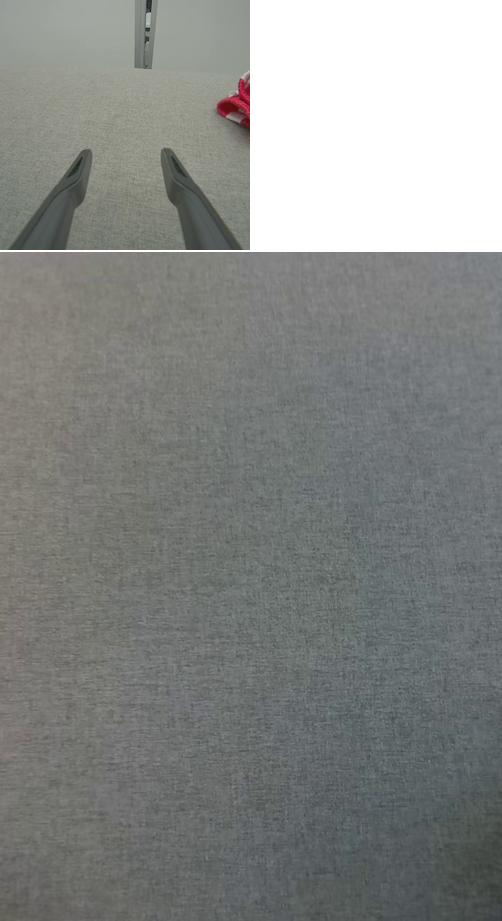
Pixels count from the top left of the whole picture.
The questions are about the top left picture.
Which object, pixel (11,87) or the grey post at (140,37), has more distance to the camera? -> The grey post at (140,37)
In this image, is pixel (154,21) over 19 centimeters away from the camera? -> Yes
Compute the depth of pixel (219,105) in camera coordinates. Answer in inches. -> 8 inches
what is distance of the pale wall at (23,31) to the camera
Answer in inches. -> 21 inches
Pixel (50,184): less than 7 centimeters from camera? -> No
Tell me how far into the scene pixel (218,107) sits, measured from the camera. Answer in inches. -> 8 inches
